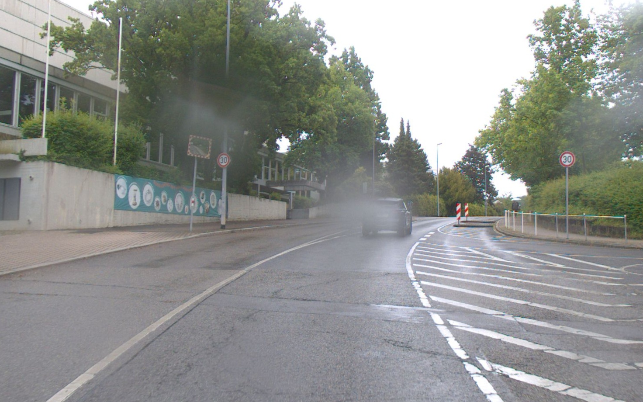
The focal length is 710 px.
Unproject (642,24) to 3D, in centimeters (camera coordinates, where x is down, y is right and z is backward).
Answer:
(-806, 1537, -3336)

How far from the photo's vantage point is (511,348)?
6833 millimetres

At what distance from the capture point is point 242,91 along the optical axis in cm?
3340

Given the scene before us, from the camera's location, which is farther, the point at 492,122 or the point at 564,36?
the point at 492,122

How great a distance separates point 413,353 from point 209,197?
3296cm

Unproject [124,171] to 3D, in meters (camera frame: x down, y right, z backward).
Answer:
(-1.22, -8.63, -30.97)

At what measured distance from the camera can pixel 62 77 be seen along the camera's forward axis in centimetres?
4085

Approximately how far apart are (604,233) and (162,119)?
21.9 metres

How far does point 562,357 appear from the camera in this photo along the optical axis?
654cm

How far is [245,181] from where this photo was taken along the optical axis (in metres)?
45.0

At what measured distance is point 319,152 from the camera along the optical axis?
197ft

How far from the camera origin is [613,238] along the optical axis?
26010mm

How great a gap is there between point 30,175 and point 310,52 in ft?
64.2

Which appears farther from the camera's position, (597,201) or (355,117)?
(355,117)

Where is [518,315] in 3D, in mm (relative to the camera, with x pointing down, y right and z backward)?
(1383, 2497, -8942)

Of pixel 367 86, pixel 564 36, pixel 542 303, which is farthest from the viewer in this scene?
pixel 367 86

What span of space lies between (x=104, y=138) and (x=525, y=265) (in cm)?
1926

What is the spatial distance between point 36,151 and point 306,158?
39023mm

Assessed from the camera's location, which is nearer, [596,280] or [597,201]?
[596,280]

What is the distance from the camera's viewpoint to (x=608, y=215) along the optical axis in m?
29.9

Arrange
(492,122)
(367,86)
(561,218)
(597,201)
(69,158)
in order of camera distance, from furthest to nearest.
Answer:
(492,122) > (367,86) > (561,218) > (597,201) > (69,158)

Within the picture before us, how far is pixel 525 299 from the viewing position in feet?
33.7

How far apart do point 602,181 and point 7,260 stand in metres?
25.0
